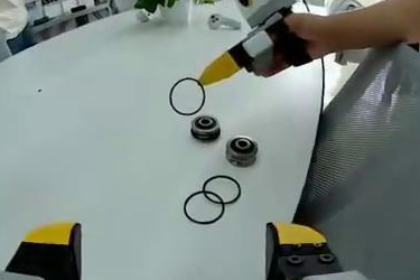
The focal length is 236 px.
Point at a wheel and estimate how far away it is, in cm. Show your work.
Location: (207, 129)
Opposite edges: (191, 128), (220, 128)
Size in the image = 220 − 191 = 29 px
Actual size ≈ 4.1 cm
Depth = focal length × actual size ÷ size in the image = 236 × 4.1 ÷ 29 = 33.4 cm
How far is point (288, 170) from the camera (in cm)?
27.5
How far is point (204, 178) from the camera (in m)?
0.278
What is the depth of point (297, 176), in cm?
26.6
